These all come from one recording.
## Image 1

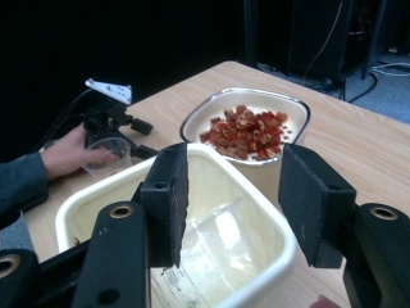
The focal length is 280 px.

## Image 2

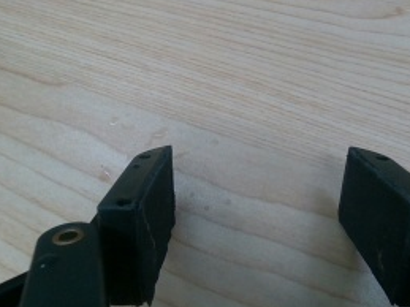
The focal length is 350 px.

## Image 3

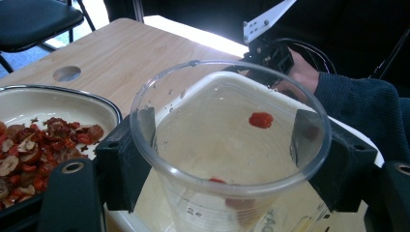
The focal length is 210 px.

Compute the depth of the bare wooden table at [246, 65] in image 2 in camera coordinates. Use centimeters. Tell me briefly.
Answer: Around 14.2 cm.
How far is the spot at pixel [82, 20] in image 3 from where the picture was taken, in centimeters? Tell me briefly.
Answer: Somewhere near 98.8 cm.
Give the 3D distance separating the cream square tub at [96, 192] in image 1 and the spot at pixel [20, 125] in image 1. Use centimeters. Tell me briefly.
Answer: My estimate is 80.2 cm.
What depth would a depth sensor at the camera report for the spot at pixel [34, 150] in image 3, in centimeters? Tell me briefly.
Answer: Around 15.3 cm.
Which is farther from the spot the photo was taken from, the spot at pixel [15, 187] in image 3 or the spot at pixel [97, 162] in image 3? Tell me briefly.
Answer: My answer is the spot at pixel [15, 187] in image 3.
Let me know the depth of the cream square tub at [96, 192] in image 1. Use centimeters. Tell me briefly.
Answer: The depth is 26.3 cm.
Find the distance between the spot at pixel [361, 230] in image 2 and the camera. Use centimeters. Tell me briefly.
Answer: It's 8.1 cm away.
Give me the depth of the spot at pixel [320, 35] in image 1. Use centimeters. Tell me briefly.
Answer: Depth: 149.4 cm.
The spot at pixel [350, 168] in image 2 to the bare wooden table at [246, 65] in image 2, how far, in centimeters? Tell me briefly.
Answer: I get 7.1 cm.
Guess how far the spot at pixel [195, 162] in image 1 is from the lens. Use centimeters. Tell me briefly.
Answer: The camera is 29.1 cm from the spot at pixel [195, 162] in image 1.
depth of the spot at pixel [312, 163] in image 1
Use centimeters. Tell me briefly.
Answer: About 8.6 cm.
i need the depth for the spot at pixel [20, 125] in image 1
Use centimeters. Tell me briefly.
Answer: The spot at pixel [20, 125] in image 1 sits about 88.7 cm away.
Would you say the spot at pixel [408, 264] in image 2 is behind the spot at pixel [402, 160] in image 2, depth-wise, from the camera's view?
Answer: nope
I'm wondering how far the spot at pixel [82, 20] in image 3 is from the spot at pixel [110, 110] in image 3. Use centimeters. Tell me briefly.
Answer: Close to 104.1 cm.
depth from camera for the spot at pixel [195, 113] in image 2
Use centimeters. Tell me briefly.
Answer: Its depth is about 13.1 cm.
